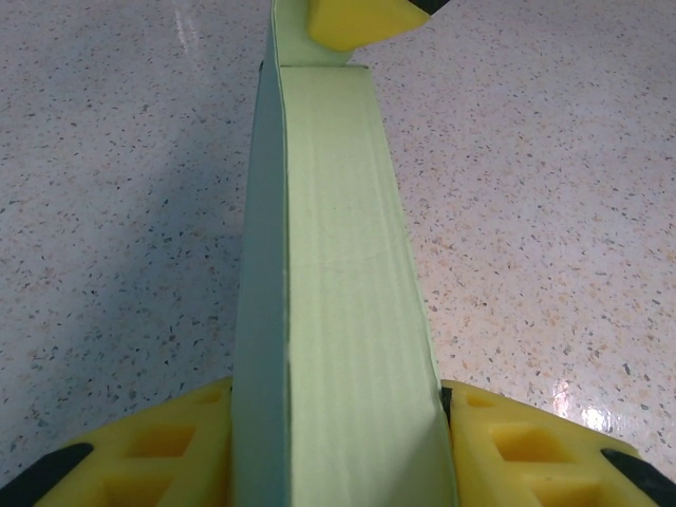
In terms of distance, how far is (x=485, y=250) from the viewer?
0.232 metres

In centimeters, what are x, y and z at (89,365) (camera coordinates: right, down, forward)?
(-11.3, 5.1, 18.5)

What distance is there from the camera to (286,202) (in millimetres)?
100

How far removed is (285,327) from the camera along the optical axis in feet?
0.258

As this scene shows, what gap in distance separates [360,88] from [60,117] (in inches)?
9.60

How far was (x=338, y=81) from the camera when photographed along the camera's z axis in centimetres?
13.8

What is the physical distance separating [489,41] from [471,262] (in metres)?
0.242

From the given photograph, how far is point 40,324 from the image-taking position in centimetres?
19.5

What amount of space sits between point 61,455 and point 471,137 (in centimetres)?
28.5

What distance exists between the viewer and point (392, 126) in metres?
0.289

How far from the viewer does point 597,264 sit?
0.230 m

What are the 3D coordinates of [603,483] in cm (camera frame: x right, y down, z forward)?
(3.5, 3.0, 5.4)

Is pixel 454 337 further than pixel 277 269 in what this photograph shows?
Yes

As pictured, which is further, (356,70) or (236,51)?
(236,51)

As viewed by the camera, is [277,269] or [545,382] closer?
[277,269]

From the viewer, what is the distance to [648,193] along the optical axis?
0.864 feet

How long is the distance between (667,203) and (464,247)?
0.473 ft

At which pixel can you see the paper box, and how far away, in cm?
[338, 264], 9.1 cm
